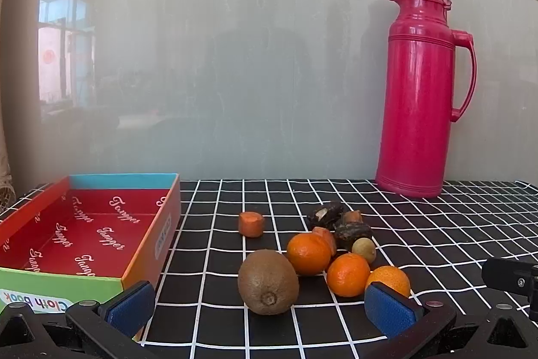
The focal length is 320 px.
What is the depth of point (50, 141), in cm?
55.5
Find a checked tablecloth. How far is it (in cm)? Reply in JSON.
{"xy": [454, 237], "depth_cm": 37.7}
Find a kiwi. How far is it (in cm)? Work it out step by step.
Pixel: (268, 282)
Opposite edges: (268, 249), (268, 315)
Apparent size = 315 − 249 = 66 px
Real size ≈ 5.2 cm
Distance from the camera = focal length × real size ÷ apparent size = 320 × 5.2 ÷ 66 = 25.2 cm
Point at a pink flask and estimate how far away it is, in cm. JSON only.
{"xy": [417, 91], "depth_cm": 46.6}
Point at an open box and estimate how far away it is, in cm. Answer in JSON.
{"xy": [60, 279], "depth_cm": 18.0}
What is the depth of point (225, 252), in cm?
34.0
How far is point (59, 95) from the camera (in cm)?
52.5
